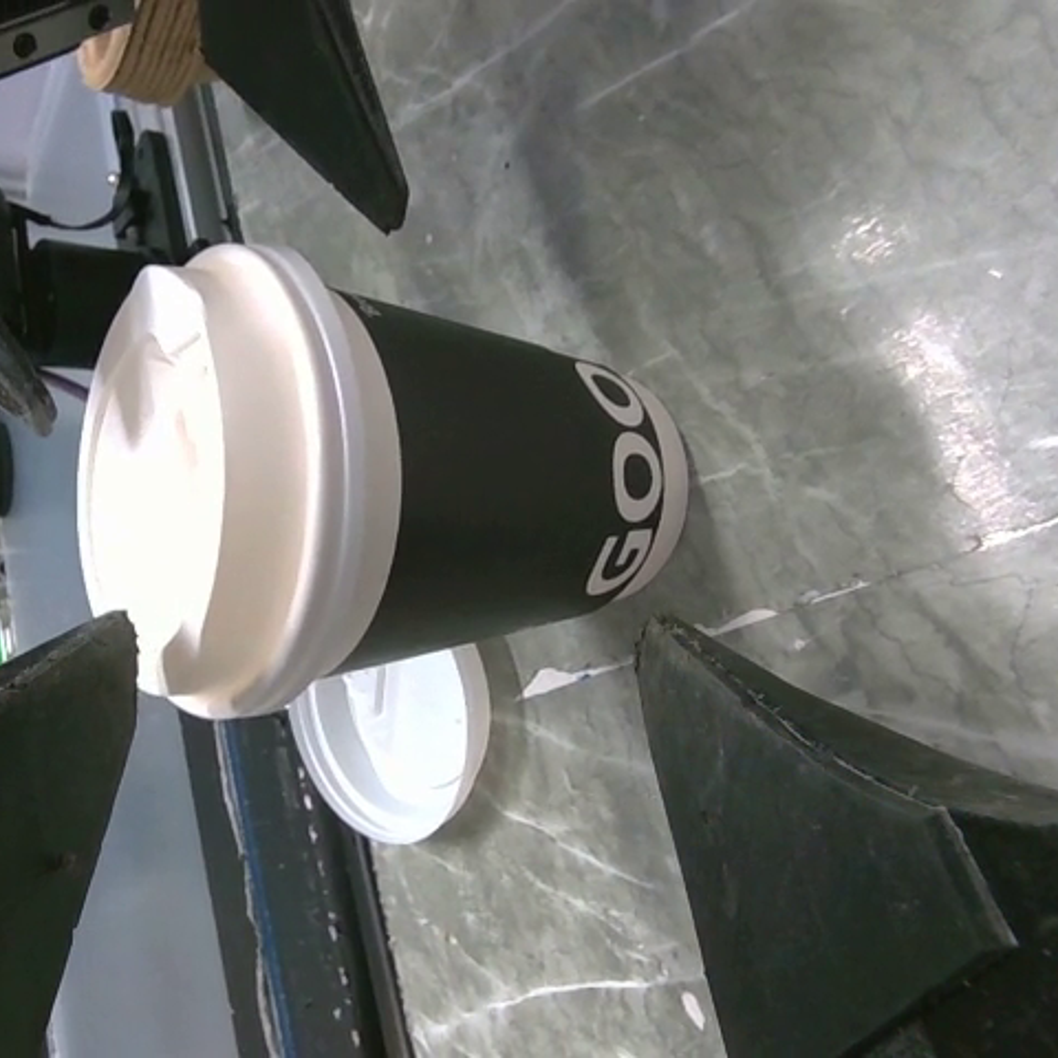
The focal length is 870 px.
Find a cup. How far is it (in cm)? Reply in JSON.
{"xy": [338, 483], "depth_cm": 13.3}
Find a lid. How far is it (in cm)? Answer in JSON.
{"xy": [391, 737], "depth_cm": 30.0}
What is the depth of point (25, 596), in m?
0.76
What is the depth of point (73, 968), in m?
0.67
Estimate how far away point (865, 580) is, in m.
0.17
